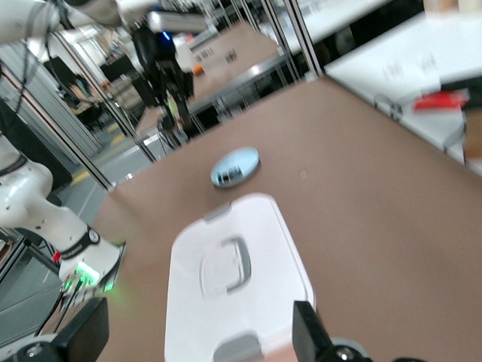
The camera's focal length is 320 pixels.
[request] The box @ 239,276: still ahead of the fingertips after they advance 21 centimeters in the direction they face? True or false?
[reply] true
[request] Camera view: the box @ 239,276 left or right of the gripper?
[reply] Hmm, right.
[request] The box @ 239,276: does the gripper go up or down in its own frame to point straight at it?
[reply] It's down.
